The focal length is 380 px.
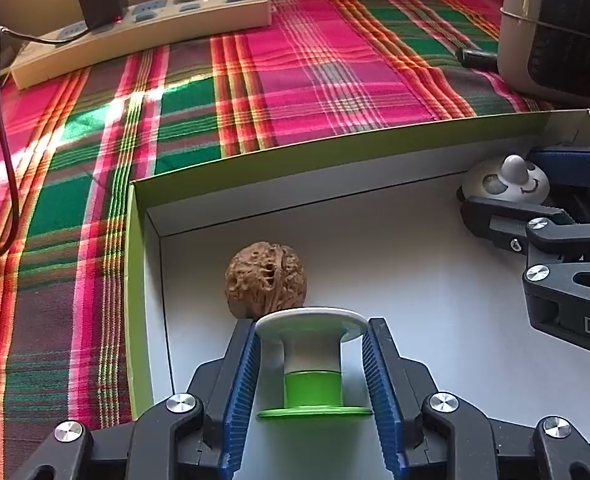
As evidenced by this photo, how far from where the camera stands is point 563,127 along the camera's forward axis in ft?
0.543

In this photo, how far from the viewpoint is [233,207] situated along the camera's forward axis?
0.521 ft

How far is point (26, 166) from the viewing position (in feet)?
0.658

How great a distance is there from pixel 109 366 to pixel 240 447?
0.247ft

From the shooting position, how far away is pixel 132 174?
0.188 meters

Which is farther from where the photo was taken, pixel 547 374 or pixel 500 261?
pixel 500 261

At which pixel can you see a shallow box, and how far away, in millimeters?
[135, 282], 114 millimeters

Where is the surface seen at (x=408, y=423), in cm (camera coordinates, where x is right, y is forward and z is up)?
(2.3, 7.1, -3.8)

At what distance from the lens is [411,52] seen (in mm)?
266

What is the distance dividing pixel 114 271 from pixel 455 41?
1.046 ft

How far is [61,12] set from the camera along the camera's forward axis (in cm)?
36.5

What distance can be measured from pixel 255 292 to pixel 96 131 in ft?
0.568

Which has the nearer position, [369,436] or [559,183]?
[369,436]

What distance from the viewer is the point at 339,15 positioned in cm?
31.5

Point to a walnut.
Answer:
(265, 282)

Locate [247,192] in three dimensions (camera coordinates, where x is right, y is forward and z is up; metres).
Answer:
(-0.019, 0.154, 0.019)

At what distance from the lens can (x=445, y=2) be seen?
35.9cm

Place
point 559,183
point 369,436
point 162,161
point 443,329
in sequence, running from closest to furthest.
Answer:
point 369,436
point 443,329
point 559,183
point 162,161
